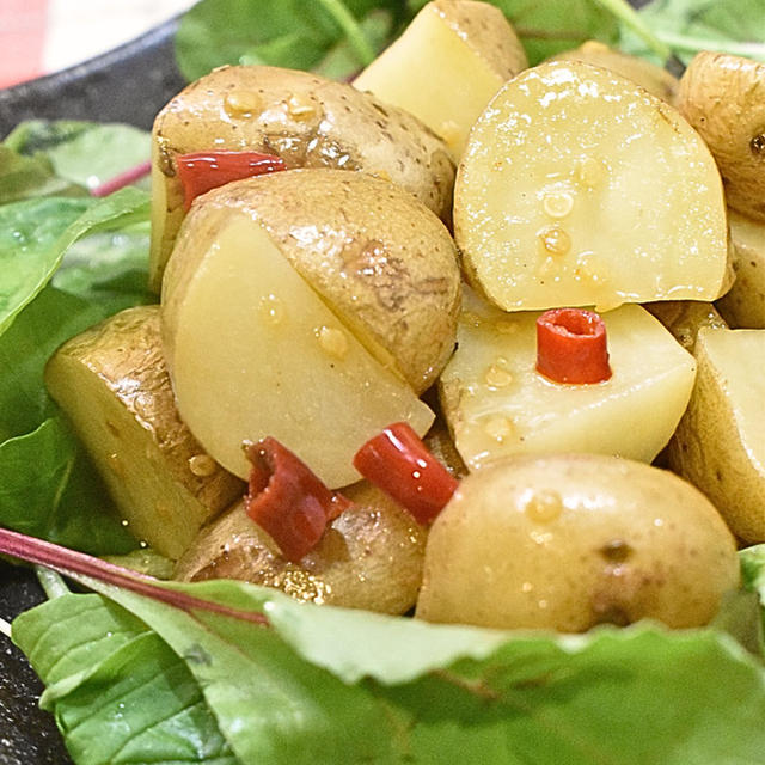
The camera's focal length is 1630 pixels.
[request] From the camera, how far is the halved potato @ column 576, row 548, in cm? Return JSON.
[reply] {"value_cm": 19}
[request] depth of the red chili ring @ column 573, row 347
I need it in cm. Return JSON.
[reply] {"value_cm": 21}
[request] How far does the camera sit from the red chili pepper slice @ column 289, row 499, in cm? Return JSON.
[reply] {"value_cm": 21}
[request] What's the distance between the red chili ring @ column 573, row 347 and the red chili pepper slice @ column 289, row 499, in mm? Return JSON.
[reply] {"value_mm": 42}
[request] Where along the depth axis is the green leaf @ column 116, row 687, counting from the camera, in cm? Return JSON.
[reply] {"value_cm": 21}
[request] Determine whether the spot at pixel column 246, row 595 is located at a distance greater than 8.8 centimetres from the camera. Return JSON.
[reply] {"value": true}
